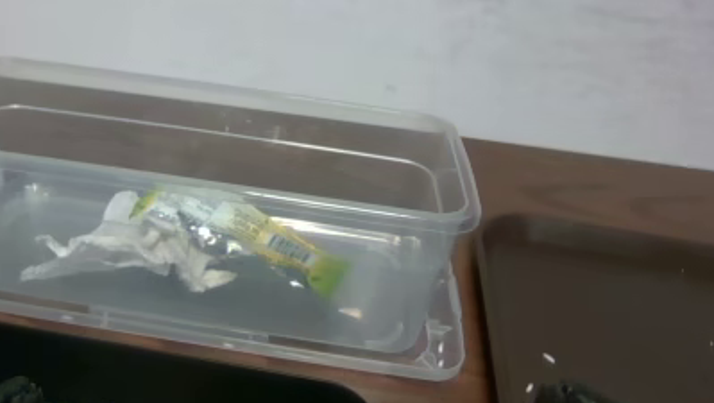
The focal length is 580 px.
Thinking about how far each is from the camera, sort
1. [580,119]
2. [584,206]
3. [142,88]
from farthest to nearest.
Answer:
[580,119] > [584,206] > [142,88]

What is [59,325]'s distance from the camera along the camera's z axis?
1.013 feet

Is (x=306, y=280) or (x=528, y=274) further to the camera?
(x=528, y=274)

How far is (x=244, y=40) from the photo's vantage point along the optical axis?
1.895ft

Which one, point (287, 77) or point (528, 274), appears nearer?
point (528, 274)

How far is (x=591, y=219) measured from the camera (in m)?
0.511

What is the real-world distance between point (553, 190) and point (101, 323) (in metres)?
0.404

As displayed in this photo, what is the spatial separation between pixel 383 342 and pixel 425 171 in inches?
4.53

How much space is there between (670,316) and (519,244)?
0.351 feet

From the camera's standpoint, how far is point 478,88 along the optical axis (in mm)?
606

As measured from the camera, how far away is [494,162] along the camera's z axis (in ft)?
1.918

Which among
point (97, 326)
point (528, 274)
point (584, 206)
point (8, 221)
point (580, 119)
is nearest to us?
point (8, 221)

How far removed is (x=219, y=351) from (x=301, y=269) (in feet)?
0.232

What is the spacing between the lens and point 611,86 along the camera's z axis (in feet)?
1.992

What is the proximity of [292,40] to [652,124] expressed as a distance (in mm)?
376

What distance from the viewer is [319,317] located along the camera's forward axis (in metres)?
0.316

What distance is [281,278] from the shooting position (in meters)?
0.299

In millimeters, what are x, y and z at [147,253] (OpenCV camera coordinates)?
(-108, 27, 290)

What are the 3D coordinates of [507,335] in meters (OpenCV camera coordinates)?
(0.090, 0.081, 0.363)

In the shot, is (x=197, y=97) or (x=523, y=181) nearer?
(x=197, y=97)

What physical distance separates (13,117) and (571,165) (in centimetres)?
50.0

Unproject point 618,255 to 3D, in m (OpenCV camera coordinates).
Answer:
(0.196, 0.041, 0.464)

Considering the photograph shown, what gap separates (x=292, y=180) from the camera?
0.404 m
